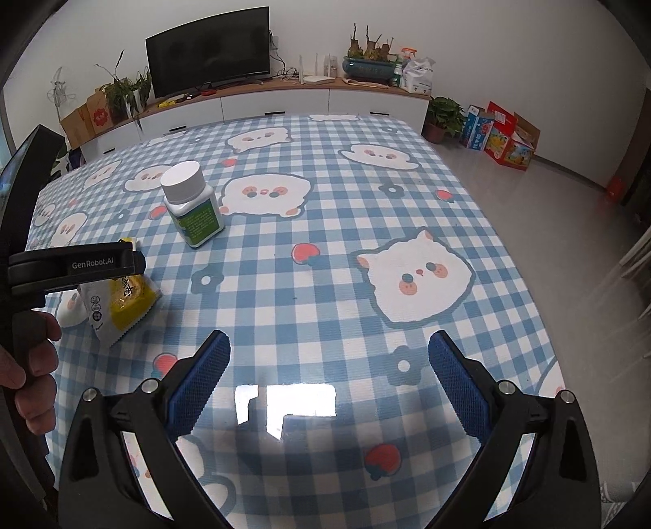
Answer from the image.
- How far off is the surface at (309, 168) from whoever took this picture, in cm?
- It's about 29.2 centimetres away.
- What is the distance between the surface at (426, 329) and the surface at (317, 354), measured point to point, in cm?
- The distance is about 8.1 centimetres.
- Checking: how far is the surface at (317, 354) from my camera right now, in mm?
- 158 millimetres or so.
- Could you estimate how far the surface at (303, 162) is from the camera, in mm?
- Close to 301 millimetres.
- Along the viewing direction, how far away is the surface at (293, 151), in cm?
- Estimated at 31.8 centimetres.
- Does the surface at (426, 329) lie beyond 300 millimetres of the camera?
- no
